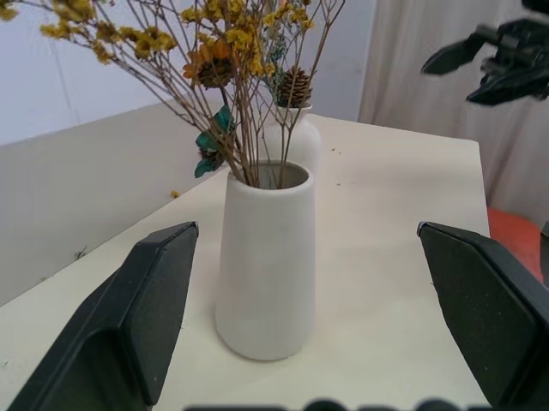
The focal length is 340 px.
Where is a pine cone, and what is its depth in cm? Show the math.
Location: (302, 92)
Edges: (279, 85), (312, 88)
Apparent size = √((312 - 279)² + (88 - 85)²) = 33 px
True size ≈ 3.6 cm
Depth = focal length × true size / apparent size = 340 × 3.6 / 33 = 37.1 cm
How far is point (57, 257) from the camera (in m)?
0.347
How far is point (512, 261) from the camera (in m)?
0.072
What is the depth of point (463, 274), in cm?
7.9
